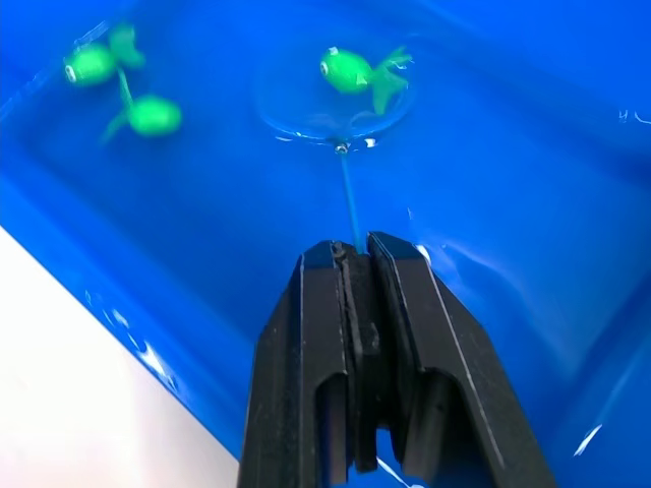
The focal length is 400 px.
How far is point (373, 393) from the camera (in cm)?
6.3
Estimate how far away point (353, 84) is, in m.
0.162
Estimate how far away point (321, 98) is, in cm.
16.9
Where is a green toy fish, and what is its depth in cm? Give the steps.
Position in the image: (347, 70)
Opposite edges: (328, 80), (406, 80)
Size in pixels = 406 - 328 = 78 px
Physical size ~ 3.3 cm
Distance = focal length * physical size / size in pixels = 400 * 3.3 / 78 = 16.9 cm
